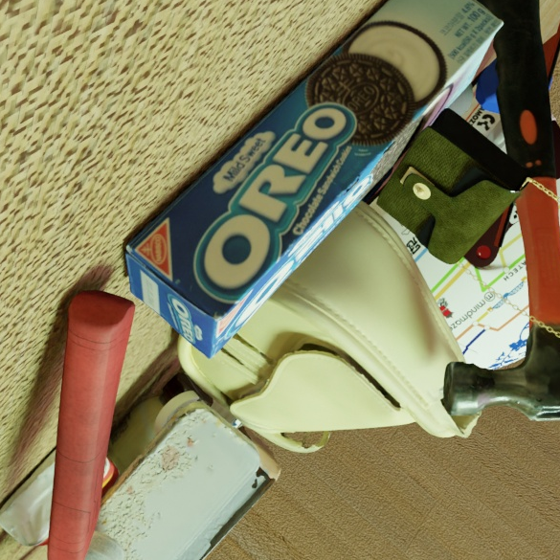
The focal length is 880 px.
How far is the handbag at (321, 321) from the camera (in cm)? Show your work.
Edge pixels: (205, 393), (404, 244)
Real span: about 16.6 cm
Span in the image = sqrt((404 - 205)^2 + (393 - 244)^2) = 249 px
Distance from the camera = focal length * real span / span in the image = 880 * 16.6 / 249 = 58.7 cm
